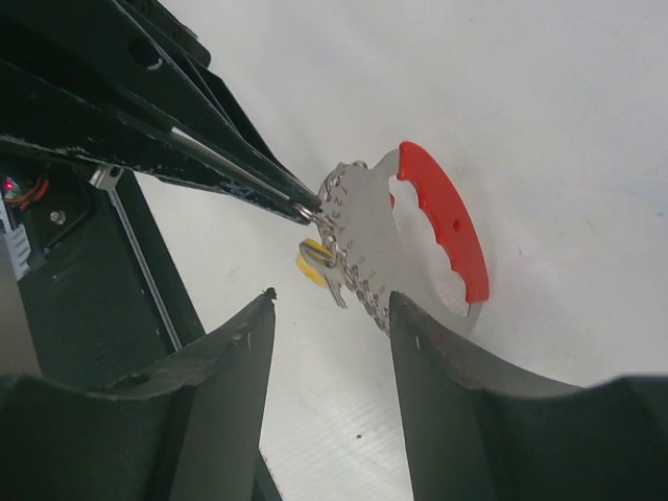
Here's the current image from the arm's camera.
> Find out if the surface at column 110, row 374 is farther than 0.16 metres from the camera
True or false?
true
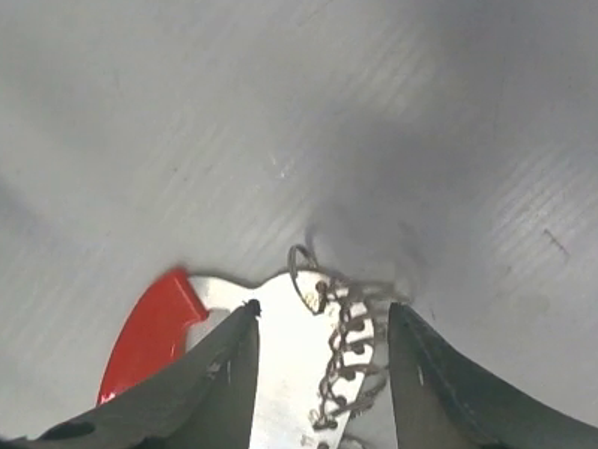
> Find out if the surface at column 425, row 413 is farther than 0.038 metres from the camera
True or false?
true
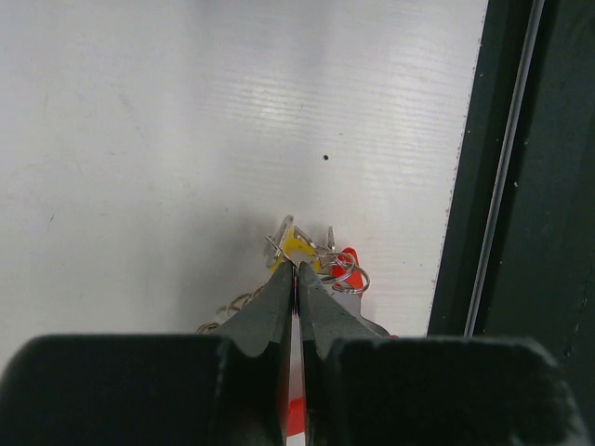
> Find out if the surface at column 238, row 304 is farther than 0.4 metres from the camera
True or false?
false
